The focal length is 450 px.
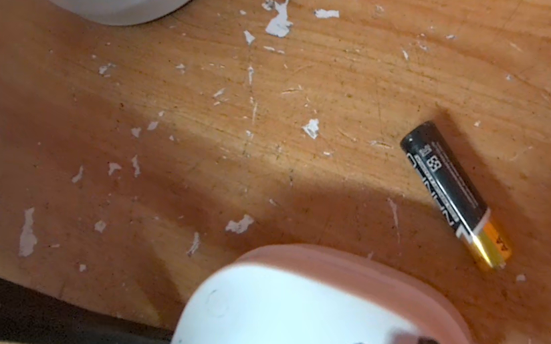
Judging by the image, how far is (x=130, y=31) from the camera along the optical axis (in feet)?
0.713

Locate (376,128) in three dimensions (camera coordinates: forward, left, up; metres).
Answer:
(0.163, -0.038, 0.015)

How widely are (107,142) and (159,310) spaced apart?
0.070m

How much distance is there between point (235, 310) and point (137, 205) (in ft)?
0.277

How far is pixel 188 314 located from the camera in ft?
0.491

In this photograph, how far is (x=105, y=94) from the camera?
221mm

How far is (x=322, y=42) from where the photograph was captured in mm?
175

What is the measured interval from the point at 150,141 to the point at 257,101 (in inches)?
1.96

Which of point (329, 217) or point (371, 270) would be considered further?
point (329, 217)

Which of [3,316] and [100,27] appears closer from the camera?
[3,316]

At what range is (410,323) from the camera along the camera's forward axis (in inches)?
4.70

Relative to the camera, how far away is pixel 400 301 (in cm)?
12.5

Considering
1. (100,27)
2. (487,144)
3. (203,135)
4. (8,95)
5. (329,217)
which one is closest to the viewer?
(487,144)

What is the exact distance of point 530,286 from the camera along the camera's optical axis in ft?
0.448

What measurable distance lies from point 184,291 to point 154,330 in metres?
0.018

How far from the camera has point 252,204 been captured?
185mm

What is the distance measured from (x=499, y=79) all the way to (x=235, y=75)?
10.5 centimetres

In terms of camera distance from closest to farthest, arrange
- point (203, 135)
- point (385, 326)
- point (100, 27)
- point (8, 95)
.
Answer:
point (385, 326) < point (203, 135) < point (100, 27) < point (8, 95)

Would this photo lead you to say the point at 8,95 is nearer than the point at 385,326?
No

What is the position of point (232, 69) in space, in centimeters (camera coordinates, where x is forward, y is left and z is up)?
(19.3, 1.6, 4.0)

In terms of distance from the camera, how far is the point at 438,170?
0.139 meters

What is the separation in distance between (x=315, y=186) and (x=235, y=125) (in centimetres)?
4.2

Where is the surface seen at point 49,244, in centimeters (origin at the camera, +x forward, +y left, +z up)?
(22.9, 9.1, -2.6)
